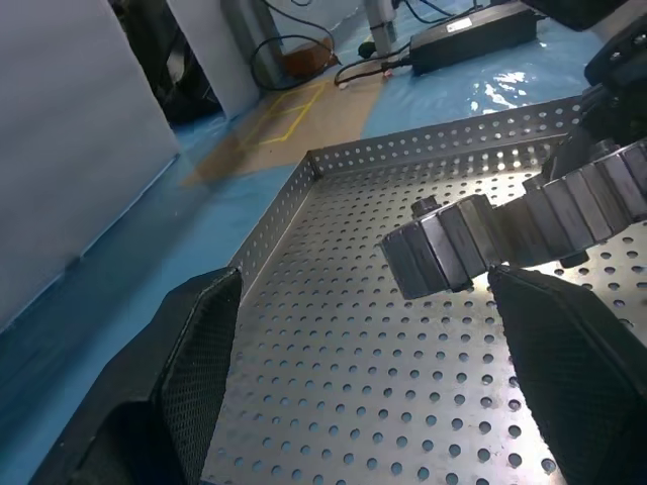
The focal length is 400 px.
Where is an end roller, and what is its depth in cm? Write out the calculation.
Location: (445, 243)
Opposite edges: (388, 261), (499, 227)
Size in the image = √((499 - 388)² + (261 - 227)²) = 116 px
Physical size ≈ 4.1 cm
Distance = focal length · physical size / size in the image = 400 · 4.1 / 116 = 14.1 cm
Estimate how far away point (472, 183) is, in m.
0.39
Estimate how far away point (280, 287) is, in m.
0.38
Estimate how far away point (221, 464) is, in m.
0.26
